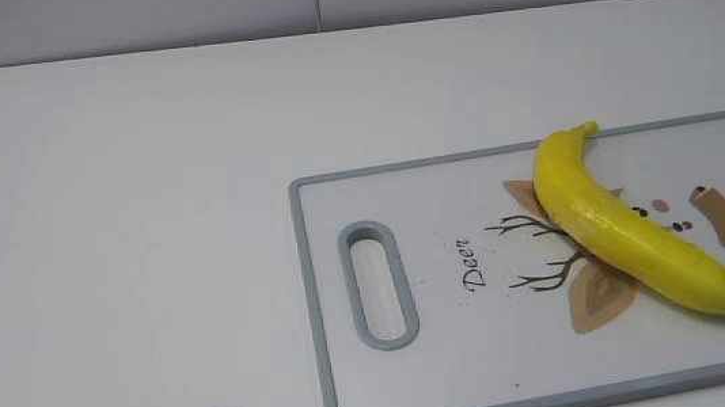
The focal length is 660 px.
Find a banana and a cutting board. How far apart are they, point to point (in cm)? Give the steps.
Banana: pixel (626, 240), depth ≈ 41.4 cm
Cutting board: pixel (507, 324), depth ≈ 42.0 cm
Offset in the image plane ≈ 8.9 cm
Depth offset = 42.0 - 41.4 = 0.6 cm
Straight-line distance = √(offset in the image plane² + depth offset²) = √(8.9² + 0.6²) = 8.9 cm
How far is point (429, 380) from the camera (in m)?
0.397
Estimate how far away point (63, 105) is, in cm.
59.8
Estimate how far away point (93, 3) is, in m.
0.612
